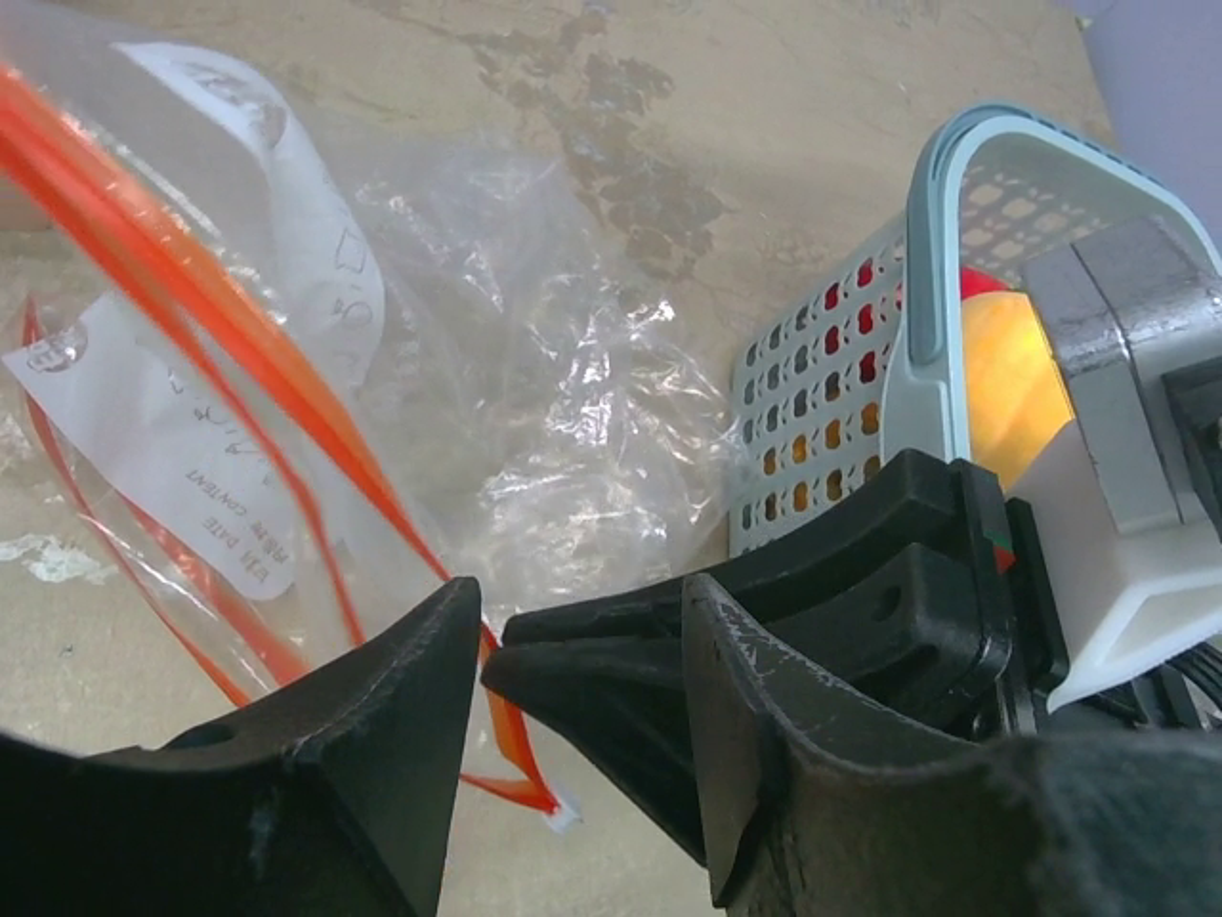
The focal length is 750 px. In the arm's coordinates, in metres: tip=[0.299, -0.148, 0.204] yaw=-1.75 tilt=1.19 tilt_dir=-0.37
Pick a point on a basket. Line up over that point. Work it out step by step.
Basket: pixel (846, 383)
Where the gripper would land: (406, 649)
Gap right in the picture ≈ 0.152 m
Gap up in the picture ≈ 0.105 m
Picture right, in the arm's axes = (cos(yaw), sin(yaw)) = (cos(-1.75), sin(-1.75)) = (-0.178, -0.984)
Picture up, in the arm's axes = (-sin(yaw), cos(yaw)) = (0.984, -0.178)
Move = gap right × picture right + gap up × picture up = 0.152 × (-0.178, -0.984) + 0.105 × (0.984, -0.178) = (0.076, -0.168) m
Target = tip + move = (0.299, -0.148) + (0.076, -0.168) = (0.375, -0.316) m
Length of the move = √(0.076² + (-0.168)²) = 0.184 m
Lined up to begin with (within 0.02 m)? 0.184 ≥ 0.02, so no
